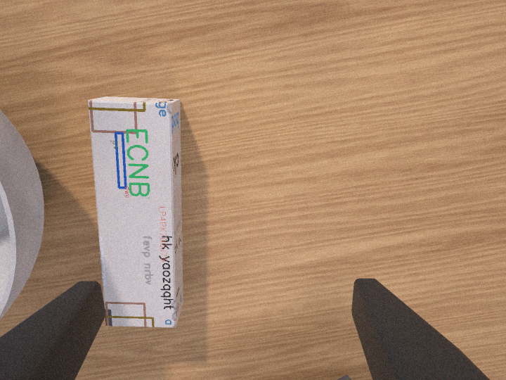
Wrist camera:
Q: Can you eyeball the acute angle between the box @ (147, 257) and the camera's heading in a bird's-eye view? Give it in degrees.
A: Approx. 3 deg.
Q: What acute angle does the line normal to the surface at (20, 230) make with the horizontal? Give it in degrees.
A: Approx. 2 deg.
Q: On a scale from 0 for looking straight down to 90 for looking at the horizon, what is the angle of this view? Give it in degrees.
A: Approx. 17 deg.
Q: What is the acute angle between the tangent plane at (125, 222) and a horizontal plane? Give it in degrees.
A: Approx. 0 deg.
